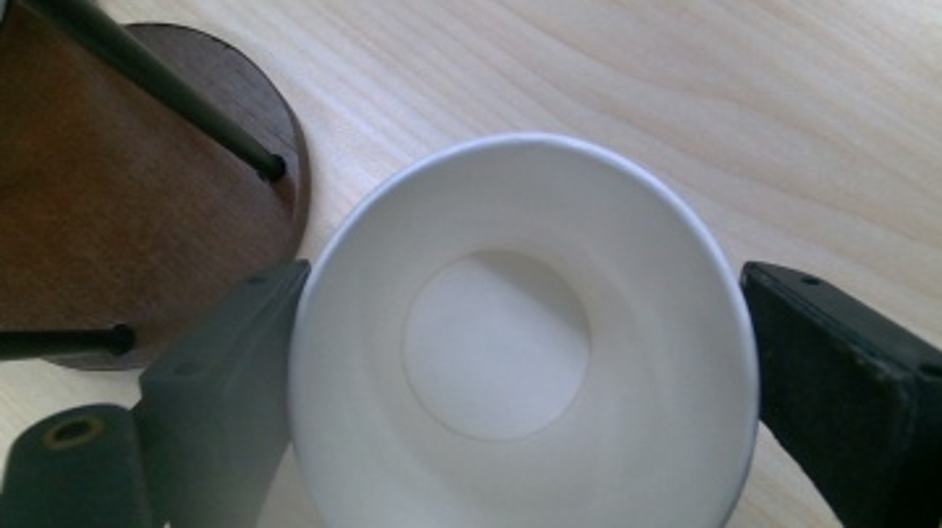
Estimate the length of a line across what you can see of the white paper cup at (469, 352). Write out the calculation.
Real size ≈ 6.6 cm
Edges: (291, 352), (752, 352)
Apparent size = 752 - 291 = 461 px
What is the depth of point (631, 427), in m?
0.108
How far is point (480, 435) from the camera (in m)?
0.156
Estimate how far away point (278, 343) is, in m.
0.079
